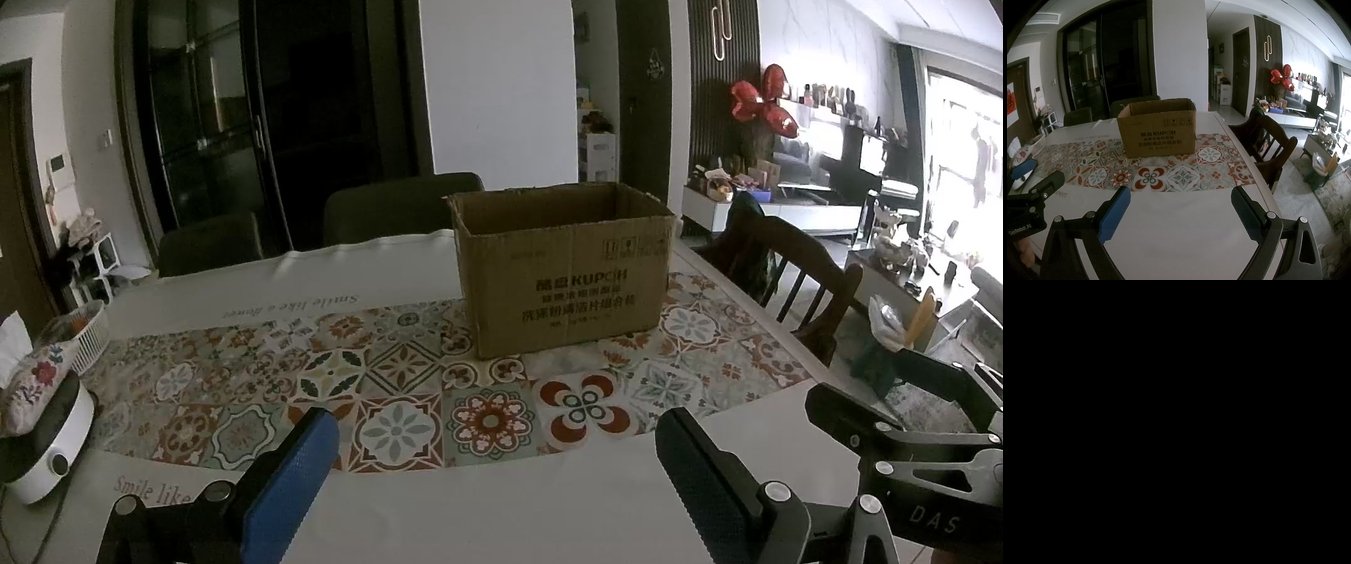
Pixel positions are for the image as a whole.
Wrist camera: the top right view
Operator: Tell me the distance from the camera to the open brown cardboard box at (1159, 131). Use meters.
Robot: It's 0.378 m away.
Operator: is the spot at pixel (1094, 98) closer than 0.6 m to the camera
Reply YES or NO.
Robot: NO
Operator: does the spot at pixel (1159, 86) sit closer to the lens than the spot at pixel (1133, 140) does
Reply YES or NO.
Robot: NO
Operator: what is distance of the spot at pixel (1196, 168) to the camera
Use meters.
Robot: Looks like 0.381 m.
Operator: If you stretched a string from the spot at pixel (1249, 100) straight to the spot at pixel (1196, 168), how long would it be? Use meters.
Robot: About 2.618 m, straight-line.
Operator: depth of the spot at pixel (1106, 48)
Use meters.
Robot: The spot at pixel (1106, 48) sits about 1.155 m away.
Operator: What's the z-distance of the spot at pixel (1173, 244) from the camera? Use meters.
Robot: The spot at pixel (1173, 244) sits about 0.202 m away.
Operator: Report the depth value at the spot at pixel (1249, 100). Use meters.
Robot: Approximately 2.356 m.
